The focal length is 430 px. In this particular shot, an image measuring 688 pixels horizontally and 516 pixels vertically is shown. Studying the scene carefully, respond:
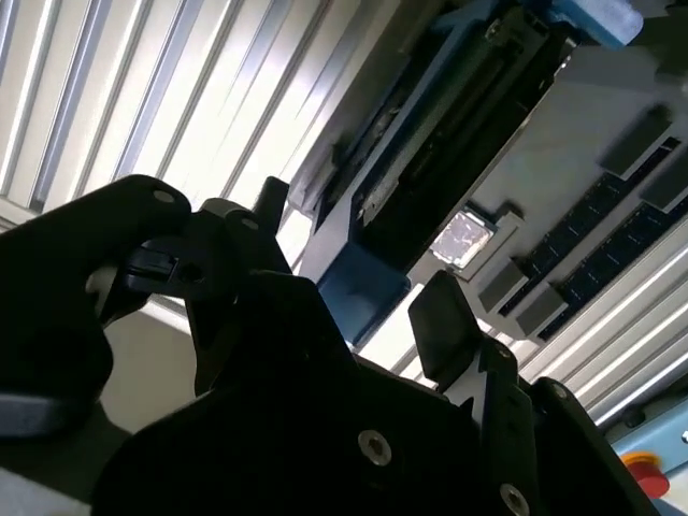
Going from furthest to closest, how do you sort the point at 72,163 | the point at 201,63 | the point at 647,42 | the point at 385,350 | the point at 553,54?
the point at 385,350, the point at 72,163, the point at 201,63, the point at 647,42, the point at 553,54

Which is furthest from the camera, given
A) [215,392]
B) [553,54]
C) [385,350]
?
[385,350]

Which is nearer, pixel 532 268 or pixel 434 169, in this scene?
pixel 434 169

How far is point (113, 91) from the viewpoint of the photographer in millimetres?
241

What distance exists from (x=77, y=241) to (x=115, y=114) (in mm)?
207

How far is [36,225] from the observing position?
0.075 meters

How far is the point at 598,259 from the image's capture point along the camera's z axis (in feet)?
0.877

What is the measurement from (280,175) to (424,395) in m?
0.202

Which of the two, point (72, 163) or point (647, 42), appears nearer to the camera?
point (647, 42)

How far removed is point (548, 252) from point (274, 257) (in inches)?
8.37

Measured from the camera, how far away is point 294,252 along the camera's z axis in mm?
285

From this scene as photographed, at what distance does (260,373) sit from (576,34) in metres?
0.095

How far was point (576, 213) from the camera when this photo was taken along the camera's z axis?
25.6 cm

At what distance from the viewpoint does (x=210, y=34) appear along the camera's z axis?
0.226m

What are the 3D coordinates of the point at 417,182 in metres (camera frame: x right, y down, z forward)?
(0.019, -0.019, 0.107)

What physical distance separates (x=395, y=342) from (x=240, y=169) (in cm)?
16.8

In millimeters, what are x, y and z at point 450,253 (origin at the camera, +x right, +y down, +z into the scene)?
(67, -3, 264)

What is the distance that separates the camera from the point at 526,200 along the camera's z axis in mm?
259

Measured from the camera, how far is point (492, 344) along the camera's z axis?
0.382 ft

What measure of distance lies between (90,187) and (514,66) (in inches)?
10.36

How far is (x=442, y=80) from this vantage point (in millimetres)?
122

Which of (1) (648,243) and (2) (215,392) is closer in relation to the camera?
(2) (215,392)

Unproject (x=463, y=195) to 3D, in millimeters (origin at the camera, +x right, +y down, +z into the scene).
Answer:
(31, -16, 108)
